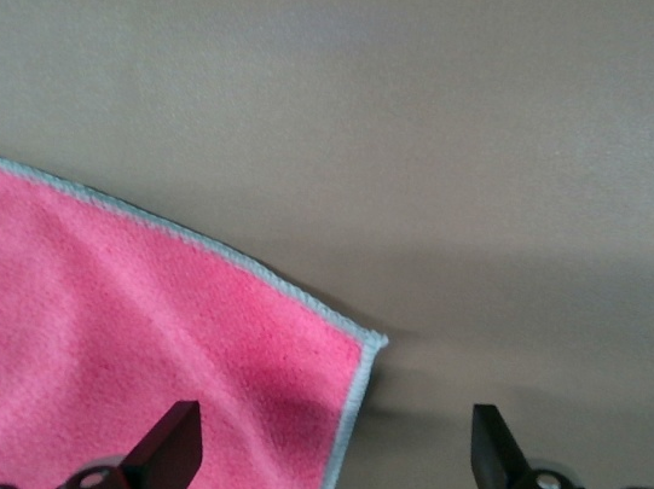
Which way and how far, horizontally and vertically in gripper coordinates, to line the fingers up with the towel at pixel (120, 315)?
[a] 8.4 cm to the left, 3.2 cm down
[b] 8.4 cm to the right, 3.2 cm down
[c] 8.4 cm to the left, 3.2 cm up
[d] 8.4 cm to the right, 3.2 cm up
c
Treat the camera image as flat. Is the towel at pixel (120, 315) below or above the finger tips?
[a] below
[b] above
b
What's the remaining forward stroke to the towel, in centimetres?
1.7 cm
